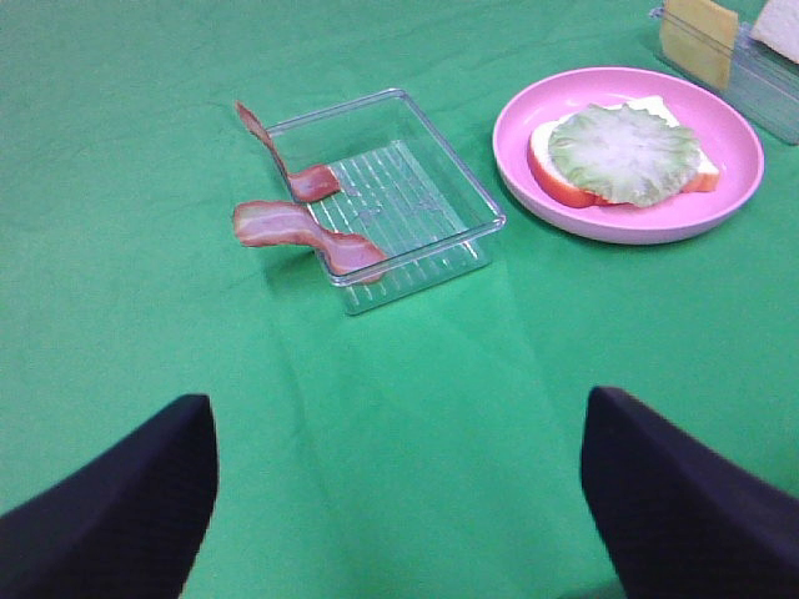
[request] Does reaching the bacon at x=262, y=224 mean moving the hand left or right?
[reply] left
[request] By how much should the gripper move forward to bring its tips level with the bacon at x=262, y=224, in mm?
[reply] 299 millimetres
